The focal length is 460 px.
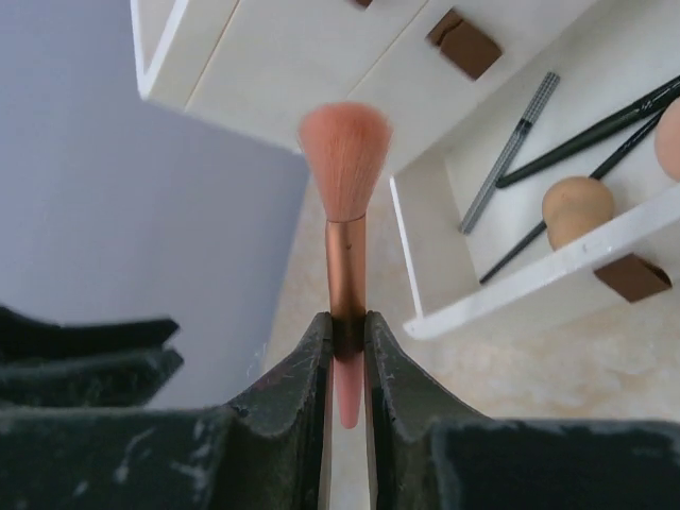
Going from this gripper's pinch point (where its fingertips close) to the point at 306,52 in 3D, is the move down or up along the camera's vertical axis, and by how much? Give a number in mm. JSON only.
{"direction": "up", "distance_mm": 127}

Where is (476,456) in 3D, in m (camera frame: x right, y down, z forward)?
(0.010, 0.014, 0.032)

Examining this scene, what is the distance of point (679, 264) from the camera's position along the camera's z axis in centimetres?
21.9

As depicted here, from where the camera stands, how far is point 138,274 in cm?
60.2

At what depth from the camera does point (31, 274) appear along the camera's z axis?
54.1 cm

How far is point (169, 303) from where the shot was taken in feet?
2.060

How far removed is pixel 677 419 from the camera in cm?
22.6

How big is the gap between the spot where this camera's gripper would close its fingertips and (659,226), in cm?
13.7

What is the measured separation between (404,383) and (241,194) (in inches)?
23.44

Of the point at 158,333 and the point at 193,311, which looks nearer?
the point at 158,333

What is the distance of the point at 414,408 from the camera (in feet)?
0.243

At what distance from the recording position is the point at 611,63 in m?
0.282

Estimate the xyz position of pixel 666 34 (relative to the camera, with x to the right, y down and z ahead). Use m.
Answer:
(0.192, -0.129, 0.257)

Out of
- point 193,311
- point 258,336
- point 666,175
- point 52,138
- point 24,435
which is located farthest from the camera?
point 258,336

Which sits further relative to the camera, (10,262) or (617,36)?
(10,262)

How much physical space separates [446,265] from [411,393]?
0.258 metres

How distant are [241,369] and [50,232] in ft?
1.030

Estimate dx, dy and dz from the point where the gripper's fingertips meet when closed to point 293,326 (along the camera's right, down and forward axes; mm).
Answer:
(-63, 70, 443)

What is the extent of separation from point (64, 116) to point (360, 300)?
53.6 centimetres

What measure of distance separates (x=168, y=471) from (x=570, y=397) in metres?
0.299

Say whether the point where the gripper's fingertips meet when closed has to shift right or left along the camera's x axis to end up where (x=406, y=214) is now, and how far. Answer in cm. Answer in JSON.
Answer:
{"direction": "right", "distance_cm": 4.4}

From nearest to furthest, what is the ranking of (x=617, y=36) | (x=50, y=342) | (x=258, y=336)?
(x=617, y=36), (x=50, y=342), (x=258, y=336)

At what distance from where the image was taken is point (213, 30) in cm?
22.5

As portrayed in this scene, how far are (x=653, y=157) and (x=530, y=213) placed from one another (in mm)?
82

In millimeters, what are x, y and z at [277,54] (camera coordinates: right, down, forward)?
(-32, -104, 241)

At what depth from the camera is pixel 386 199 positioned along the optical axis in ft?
1.562

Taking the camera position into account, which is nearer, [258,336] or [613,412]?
[613,412]
